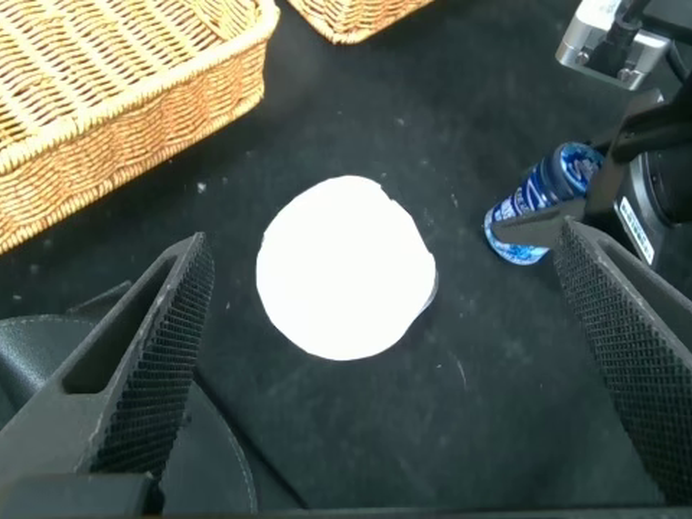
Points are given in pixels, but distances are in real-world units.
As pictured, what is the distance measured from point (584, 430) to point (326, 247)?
0.659 feet

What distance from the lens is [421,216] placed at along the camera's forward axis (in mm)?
323

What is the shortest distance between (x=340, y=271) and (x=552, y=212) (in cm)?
12.7

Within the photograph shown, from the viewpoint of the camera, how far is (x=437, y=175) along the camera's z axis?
13.44 inches

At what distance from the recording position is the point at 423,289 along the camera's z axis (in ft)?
0.922

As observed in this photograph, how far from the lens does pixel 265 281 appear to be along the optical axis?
26.3 cm

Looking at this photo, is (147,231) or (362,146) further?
(362,146)

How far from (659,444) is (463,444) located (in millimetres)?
201

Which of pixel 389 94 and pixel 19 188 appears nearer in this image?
pixel 19 188

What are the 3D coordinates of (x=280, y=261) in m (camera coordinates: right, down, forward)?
(-0.036, 0.001, 0.254)

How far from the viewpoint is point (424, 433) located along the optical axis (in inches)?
10.48

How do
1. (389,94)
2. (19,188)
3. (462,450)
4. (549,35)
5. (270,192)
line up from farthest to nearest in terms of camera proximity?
(549,35) → (389,94) → (270,192) → (462,450) → (19,188)

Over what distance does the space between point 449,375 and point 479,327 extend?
0.130ft

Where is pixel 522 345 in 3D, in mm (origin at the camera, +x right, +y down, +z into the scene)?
(116, 56, 306)

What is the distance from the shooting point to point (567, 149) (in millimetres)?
273

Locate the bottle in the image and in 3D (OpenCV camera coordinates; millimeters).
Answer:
[529,193], at (113, -40, 285)

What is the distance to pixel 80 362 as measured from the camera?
0.253 ft

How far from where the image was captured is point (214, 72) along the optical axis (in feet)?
0.850
